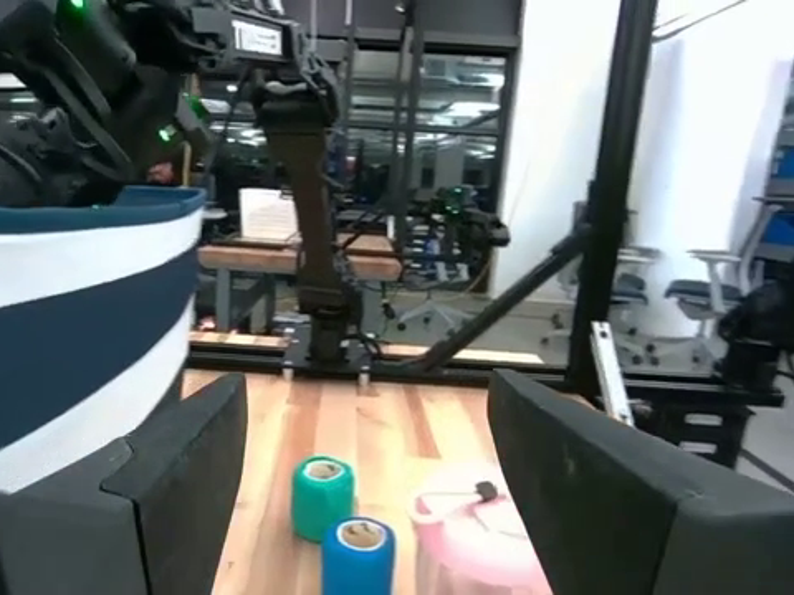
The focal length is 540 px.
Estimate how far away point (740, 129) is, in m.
4.041
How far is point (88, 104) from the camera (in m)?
0.270
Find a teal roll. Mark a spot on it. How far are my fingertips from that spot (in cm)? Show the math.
Where the fingertips would meet: at (374, 397), depth ≈ 11.0 cm
Teal roll: at (325, 491), depth ≈ 41.1 cm
Ahead = object depth − fingertip depth = 41.1 − 11.0 = 30.1 cm
Right of the fingertips ≈ -1.0 cm
Down from the fingertips ≈ 12.5 cm
Distance = √(ahead² + right² + down²) = √(30.1² + (-1.0)² + 12.5²) = 32.6 cm
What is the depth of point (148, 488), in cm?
6.3
